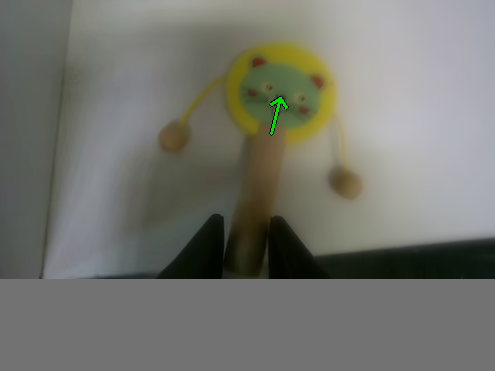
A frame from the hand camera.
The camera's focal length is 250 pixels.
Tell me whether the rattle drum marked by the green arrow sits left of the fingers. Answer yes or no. no
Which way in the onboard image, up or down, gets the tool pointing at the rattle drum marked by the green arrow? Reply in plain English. Go up.
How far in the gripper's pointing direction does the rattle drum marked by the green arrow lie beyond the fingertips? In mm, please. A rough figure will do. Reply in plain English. Approximately 36 millimetres.
